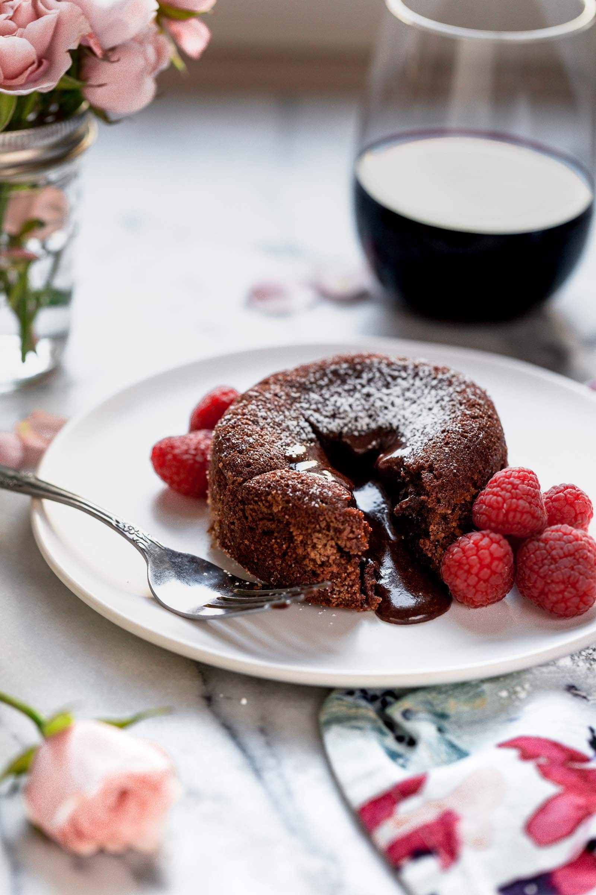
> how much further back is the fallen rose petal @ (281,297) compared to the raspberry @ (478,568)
17.1 centimetres.
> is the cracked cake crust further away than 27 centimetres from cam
Yes.
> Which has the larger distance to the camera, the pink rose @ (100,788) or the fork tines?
The fork tines.
